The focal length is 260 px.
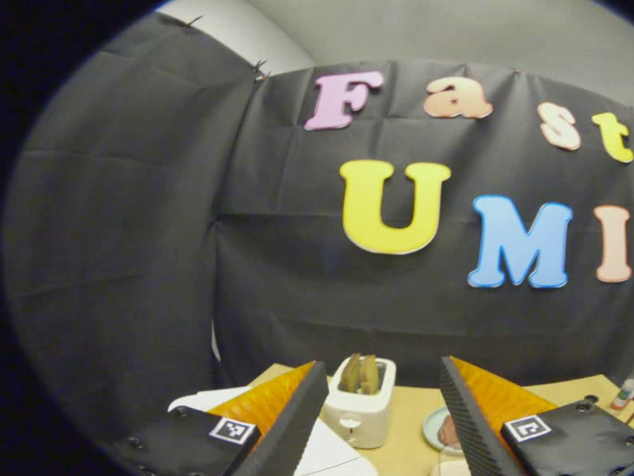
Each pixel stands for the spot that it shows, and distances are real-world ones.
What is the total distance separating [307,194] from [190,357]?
2.847ft

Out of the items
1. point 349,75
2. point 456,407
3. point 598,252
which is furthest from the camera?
point 349,75

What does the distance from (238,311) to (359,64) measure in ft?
4.285

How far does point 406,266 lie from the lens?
0.755 metres

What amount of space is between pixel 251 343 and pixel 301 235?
55.4 cm

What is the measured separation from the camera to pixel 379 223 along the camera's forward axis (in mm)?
794

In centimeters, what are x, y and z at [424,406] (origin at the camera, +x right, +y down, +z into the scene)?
(27.3, 54.8, 53.3)

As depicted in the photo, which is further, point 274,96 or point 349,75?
point 274,96

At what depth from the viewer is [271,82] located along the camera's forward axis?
1.068 metres

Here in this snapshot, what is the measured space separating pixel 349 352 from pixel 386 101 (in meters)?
1.066

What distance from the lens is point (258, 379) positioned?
0.743 m

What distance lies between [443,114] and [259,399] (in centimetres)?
99.4

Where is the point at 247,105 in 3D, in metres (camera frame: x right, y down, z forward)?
(-0.382, -0.722, 1.073)

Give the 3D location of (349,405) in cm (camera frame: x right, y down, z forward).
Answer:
(4.1, 36.9, 39.9)

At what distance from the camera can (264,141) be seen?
101.6 cm

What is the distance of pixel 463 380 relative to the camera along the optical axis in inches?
3.57

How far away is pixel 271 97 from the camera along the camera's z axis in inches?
41.46

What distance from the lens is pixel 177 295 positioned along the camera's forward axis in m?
0.857

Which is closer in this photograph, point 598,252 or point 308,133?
point 598,252

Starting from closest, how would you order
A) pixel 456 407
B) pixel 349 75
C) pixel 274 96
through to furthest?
pixel 456 407, pixel 349 75, pixel 274 96

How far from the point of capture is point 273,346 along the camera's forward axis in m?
0.926

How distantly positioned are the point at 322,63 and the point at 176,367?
2.996 m

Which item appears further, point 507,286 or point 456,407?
point 507,286
